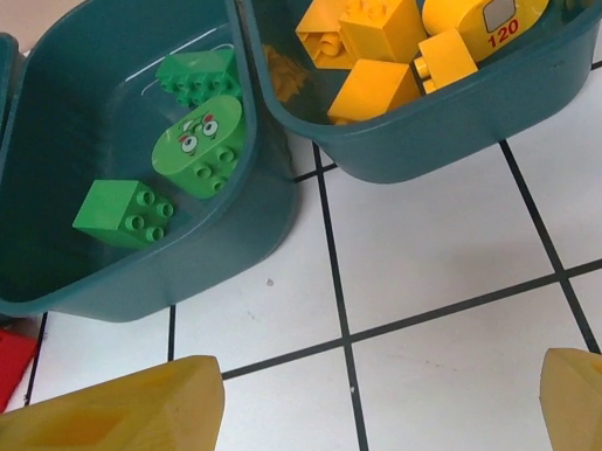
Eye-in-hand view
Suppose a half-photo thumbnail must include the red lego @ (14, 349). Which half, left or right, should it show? left
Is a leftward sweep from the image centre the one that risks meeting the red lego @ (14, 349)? yes
